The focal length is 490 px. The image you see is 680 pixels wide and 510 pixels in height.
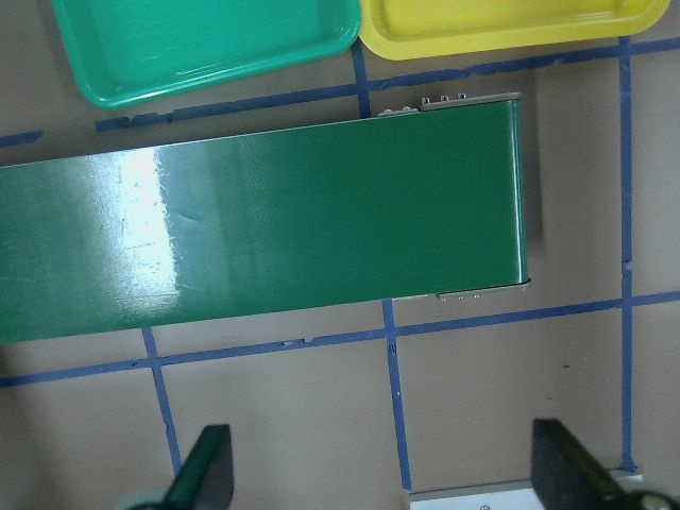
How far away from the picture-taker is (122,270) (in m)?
0.414

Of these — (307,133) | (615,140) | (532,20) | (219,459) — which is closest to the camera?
(219,459)

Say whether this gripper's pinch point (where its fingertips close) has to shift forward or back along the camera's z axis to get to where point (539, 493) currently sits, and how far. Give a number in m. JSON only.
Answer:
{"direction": "back", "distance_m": 0.020}

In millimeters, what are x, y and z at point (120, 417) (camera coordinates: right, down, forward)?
(-236, 173, 527)

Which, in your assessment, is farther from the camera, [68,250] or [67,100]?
[67,100]

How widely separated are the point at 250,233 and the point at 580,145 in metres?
0.312

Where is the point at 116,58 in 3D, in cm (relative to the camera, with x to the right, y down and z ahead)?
(-20.2, -17.6, 44.2)

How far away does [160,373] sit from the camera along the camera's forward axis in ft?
1.688

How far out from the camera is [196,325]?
50.2cm

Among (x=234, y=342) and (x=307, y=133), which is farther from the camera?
(x=234, y=342)

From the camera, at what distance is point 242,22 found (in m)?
0.433

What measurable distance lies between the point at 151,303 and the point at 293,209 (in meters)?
0.146

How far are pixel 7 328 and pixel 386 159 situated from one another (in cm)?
35.6

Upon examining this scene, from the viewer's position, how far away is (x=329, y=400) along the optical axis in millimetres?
519

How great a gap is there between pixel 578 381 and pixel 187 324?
406mm

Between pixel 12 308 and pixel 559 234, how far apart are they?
500 millimetres

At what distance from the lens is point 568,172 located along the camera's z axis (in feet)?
1.516

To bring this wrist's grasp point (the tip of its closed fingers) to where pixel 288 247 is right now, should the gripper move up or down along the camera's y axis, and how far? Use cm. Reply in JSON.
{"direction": "up", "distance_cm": 6.4}

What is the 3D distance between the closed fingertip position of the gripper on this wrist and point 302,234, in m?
0.260

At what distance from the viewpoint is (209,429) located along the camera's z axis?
0.465ft

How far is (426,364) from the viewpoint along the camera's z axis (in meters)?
0.508

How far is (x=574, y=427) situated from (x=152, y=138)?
51.7 cm

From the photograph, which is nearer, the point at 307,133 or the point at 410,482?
the point at 307,133

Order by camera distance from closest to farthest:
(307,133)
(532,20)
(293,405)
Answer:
(307,133) < (532,20) < (293,405)

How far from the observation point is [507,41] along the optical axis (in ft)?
1.354

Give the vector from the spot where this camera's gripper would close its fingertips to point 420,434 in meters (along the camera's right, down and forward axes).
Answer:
(0.071, 0.133, 0.366)

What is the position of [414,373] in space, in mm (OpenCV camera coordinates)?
(75, 122, 511)
